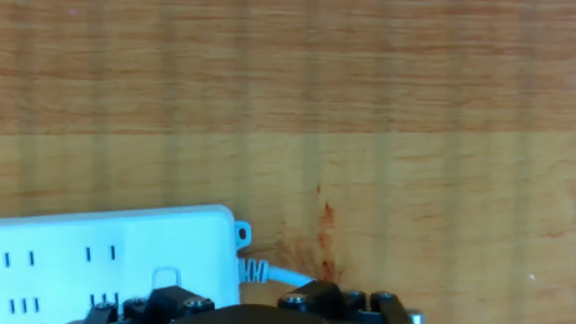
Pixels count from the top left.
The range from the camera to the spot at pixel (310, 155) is 32 centimetres.
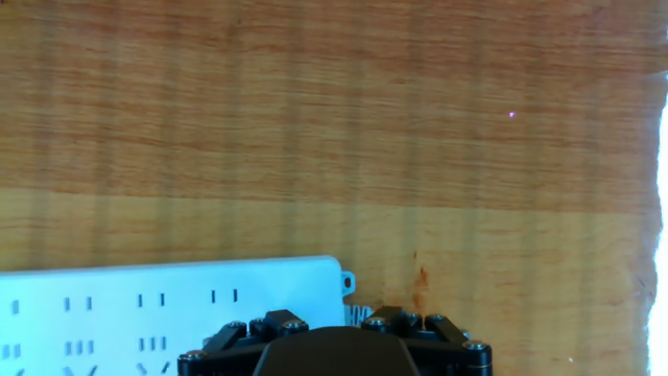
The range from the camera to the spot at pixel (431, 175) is 31 centimetres.
